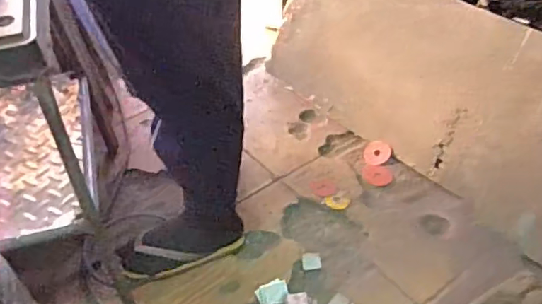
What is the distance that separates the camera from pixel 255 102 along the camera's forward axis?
1339 millimetres

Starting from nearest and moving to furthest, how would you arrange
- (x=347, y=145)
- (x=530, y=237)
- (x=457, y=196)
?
(x=530, y=237) < (x=457, y=196) < (x=347, y=145)

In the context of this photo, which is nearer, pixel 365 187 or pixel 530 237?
pixel 530 237

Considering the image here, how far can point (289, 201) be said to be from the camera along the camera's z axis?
1.12 m

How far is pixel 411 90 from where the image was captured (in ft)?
3.85

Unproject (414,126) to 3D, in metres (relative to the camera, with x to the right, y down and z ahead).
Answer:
(0.317, -0.056, 1.184)

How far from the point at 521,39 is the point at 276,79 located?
2.064 ft

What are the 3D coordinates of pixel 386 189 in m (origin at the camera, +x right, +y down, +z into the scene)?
(0.253, 0.083, 1.170)

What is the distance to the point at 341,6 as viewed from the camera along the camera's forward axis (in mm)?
1244

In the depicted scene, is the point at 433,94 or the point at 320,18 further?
the point at 320,18

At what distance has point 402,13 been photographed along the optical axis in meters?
1.16

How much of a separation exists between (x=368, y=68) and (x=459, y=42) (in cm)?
21.9

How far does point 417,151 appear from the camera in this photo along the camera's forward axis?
118.6 centimetres

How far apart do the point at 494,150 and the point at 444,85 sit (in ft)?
0.57

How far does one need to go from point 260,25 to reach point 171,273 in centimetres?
86.4

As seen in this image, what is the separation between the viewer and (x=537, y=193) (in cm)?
99.4

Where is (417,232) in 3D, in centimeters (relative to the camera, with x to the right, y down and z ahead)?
(30.0, 16.4, 109.2)

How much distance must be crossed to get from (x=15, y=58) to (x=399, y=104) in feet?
2.62

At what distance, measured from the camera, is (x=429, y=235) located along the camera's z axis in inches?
42.78

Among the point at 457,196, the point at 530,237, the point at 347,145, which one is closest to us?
the point at 530,237

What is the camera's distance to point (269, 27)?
5.166 feet

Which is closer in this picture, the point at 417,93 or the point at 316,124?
the point at 417,93

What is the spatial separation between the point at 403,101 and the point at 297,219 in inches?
14.20
